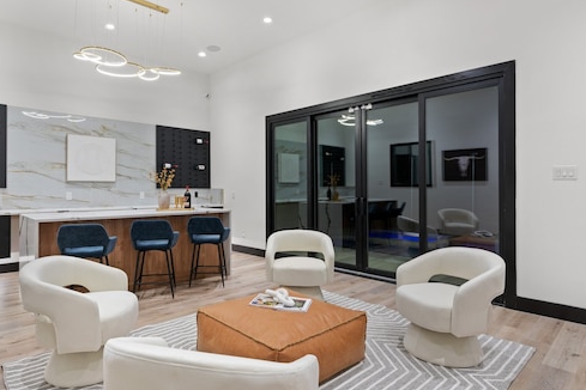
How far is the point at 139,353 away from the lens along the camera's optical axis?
1009 millimetres

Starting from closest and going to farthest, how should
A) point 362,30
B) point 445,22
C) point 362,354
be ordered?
point 362,354 < point 445,22 < point 362,30

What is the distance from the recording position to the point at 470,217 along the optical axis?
430cm

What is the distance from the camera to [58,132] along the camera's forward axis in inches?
227

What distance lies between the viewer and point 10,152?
17.4 ft

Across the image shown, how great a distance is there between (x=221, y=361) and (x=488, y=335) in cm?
300

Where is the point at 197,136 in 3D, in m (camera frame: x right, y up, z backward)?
(-2.06, 1.24, -7.62)

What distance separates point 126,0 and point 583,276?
612 cm

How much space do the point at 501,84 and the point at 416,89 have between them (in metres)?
0.93

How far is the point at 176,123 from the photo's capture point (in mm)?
7342

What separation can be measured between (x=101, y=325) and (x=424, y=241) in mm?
3716

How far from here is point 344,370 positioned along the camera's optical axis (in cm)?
251

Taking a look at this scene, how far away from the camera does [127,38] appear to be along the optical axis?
594 centimetres

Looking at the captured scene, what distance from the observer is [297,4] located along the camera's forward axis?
4.97 m

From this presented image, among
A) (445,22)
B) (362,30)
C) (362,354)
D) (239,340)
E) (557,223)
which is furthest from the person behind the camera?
(362,30)

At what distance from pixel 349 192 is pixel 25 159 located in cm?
507

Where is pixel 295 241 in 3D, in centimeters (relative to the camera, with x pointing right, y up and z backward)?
(2, -53, -416)

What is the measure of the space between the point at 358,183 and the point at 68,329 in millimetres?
4036

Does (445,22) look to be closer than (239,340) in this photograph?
No

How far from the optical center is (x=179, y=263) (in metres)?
4.83

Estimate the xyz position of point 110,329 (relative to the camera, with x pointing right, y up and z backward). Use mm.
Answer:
(-1160, -857, -2229)

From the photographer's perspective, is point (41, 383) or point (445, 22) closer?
point (41, 383)

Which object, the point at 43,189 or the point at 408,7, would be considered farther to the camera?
the point at 43,189
